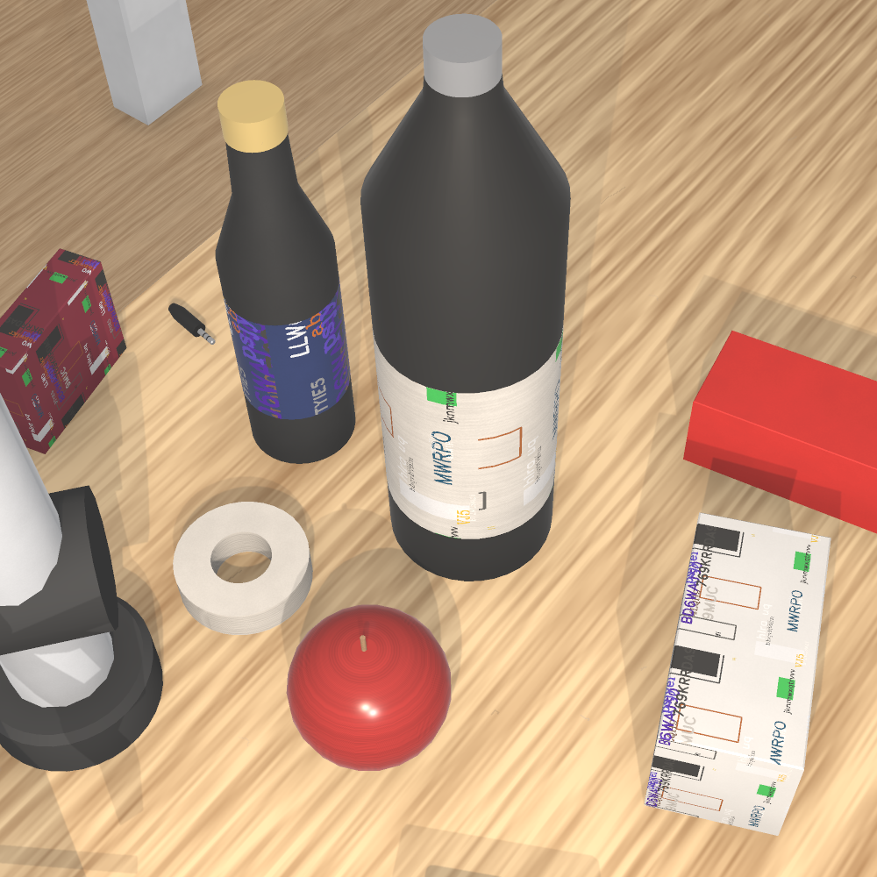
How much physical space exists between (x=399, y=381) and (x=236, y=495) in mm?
184

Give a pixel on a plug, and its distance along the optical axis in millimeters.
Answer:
(189, 322), 869 millimeters

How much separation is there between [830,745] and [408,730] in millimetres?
209

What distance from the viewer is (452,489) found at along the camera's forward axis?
2.290 feet

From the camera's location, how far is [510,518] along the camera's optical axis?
2.375 feet

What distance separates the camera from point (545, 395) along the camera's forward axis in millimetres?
668

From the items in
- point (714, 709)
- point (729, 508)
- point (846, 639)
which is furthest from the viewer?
point (729, 508)

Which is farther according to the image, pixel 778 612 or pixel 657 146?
pixel 657 146

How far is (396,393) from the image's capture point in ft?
2.174

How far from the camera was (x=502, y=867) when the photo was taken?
0.666 metres

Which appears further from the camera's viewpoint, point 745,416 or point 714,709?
point 745,416

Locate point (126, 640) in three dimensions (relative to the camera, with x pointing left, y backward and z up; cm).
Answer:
(15.2, -70.5, -9.9)

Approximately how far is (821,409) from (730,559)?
0.412 feet

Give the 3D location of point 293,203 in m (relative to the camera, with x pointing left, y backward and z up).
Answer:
(0.069, -0.686, 0.111)

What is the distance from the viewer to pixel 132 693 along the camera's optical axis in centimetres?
68.9

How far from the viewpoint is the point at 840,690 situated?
71.6 cm

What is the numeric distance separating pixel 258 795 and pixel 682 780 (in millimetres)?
201

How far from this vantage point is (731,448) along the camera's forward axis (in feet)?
2.555
